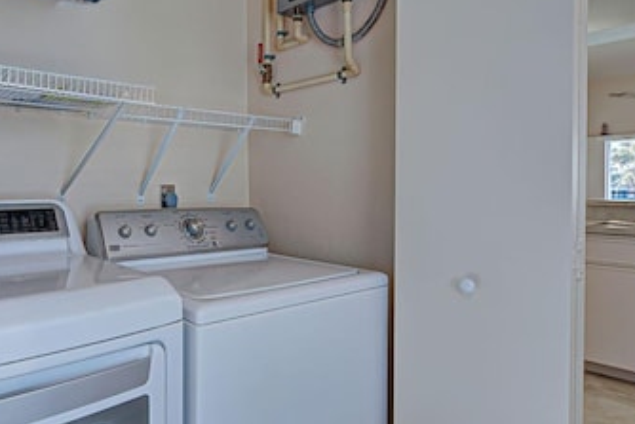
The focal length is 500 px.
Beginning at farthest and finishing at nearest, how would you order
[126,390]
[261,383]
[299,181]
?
[299,181] → [261,383] → [126,390]

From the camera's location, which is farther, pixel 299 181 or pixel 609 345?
pixel 609 345

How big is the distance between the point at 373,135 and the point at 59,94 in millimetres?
1063

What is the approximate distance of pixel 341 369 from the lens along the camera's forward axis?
1.45m

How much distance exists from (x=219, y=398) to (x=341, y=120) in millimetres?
1158

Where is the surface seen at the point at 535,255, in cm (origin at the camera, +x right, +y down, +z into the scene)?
(50, 10, 135)

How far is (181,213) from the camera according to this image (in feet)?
5.68

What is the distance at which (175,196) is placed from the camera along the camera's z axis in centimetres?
193

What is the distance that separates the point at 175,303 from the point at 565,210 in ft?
3.01

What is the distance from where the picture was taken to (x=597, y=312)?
385 cm

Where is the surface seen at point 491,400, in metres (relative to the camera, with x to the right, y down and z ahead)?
(0.42, 0.49, 1.42)

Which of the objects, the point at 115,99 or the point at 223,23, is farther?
the point at 223,23

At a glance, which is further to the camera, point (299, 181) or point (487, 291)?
point (299, 181)

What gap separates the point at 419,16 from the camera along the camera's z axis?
1.51 metres

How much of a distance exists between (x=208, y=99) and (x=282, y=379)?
1274 millimetres

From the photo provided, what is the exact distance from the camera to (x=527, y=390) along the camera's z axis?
137 centimetres

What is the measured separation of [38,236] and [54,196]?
292 millimetres

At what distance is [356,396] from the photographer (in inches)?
59.8

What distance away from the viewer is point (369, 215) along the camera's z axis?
1868 millimetres

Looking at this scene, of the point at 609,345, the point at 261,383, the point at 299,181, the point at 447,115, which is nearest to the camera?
the point at 261,383

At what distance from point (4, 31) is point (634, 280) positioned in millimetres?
3886

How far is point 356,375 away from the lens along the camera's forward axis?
1515 millimetres

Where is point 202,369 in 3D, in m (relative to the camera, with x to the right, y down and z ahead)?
(-0.26, 0.35, 1.08)
